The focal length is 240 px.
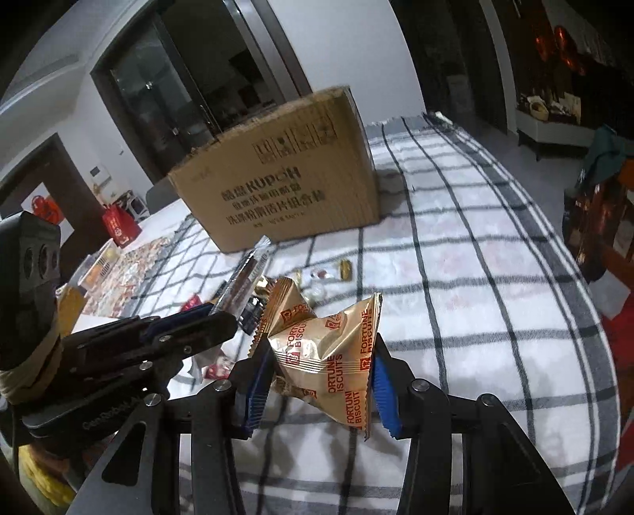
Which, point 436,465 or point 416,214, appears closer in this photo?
point 436,465

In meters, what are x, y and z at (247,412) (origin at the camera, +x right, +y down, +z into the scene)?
(-0.024, 0.045, 0.067)

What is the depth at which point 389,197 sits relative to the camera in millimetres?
299

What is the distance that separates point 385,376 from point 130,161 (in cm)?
244.4

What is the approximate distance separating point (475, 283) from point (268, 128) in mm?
230

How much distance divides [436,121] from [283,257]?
50.0 centimetres

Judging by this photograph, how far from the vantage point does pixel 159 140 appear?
147.4 centimetres

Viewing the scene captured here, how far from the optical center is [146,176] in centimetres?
162.5

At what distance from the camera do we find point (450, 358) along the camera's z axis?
0.146 metres

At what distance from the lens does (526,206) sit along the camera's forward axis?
199 mm

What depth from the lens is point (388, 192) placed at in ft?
1.012

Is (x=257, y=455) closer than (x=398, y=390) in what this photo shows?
No

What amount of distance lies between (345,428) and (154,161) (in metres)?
2.343

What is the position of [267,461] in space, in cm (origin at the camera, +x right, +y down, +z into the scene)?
(-3.9, 13.9, 13.8)

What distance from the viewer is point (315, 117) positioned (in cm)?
18.4

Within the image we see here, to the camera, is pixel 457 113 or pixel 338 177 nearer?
pixel 338 177

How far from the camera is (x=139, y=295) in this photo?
0.404 meters

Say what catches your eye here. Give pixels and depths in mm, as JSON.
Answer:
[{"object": "gold fortune biscuit packet", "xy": [328, 352], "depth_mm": 100}]
